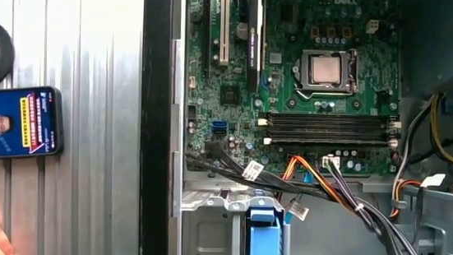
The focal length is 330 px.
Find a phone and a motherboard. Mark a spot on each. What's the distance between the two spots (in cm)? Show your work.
Phone: pixel (22, 117), depth ≈ 36.9 cm
Motherboard: pixel (293, 75), depth ≈ 37.4 cm
Difference across the image ≈ 31.4 cm
Depth difference = 37.4 − 36.9 = 0.5 cm
Total distance = √(difference across the image² + depth difference²) = √(31.4² + 0.5²) = 31.4 cm
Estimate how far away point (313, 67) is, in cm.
37.0
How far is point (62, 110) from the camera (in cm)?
38.1
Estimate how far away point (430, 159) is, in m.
0.39
